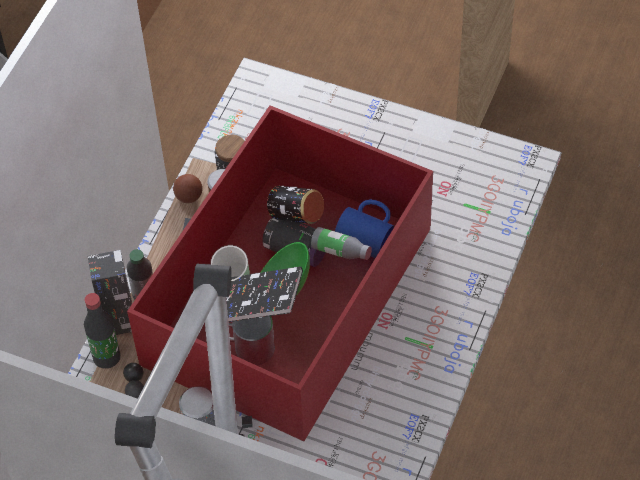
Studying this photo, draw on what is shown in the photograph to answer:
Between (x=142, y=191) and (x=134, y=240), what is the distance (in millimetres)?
147

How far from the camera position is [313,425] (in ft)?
11.626

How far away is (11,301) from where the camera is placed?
3959 mm

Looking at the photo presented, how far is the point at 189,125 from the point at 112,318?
1507 millimetres

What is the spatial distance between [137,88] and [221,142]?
0.557m

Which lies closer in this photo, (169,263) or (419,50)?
(169,263)

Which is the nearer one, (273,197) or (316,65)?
(273,197)

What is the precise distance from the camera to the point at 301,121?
12.209 ft

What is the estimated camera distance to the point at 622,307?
4.650 metres

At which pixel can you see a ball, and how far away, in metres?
(187,188), 3.824 metres

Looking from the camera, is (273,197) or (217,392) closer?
(217,392)

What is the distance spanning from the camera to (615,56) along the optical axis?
515.1 cm

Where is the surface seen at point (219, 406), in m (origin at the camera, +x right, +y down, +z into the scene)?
(-0.193, 0.320, 3.268)

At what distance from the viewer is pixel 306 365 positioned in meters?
3.625

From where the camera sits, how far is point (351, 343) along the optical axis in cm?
356.8

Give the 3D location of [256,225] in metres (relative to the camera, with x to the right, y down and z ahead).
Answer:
(-0.143, -0.033, 3.832)

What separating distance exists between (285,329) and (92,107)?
0.794 m

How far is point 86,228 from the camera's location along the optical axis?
4267 mm
